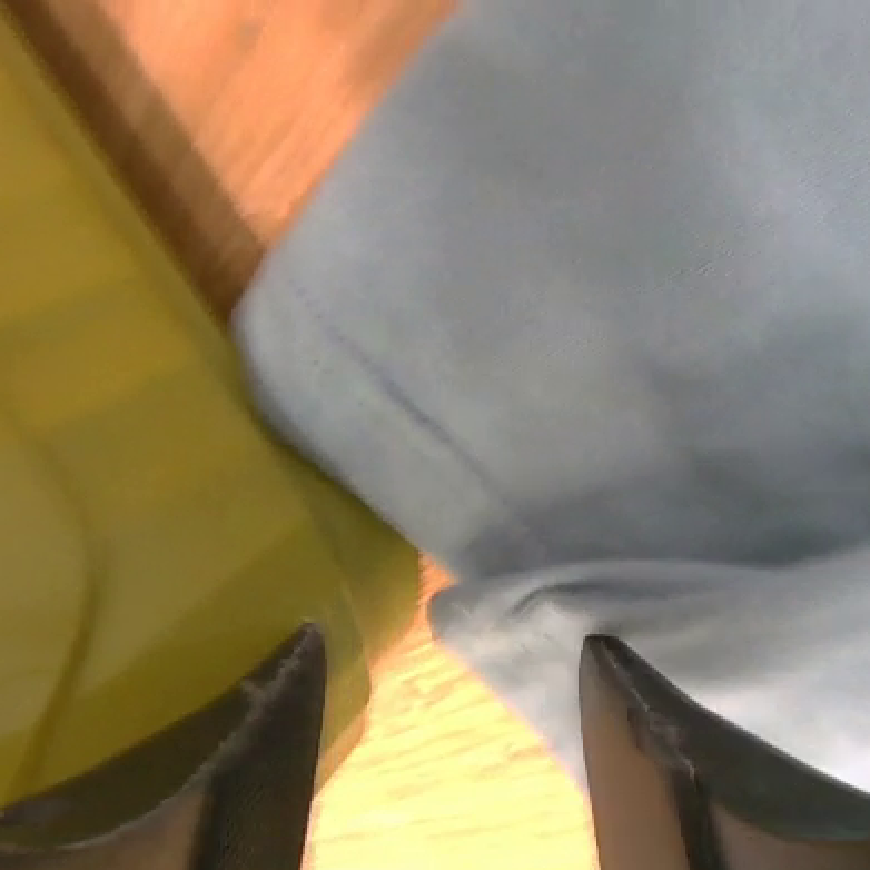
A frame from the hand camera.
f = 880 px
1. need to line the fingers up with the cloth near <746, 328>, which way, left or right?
Right
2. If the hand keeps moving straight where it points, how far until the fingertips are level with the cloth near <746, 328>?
2.1 centimetres
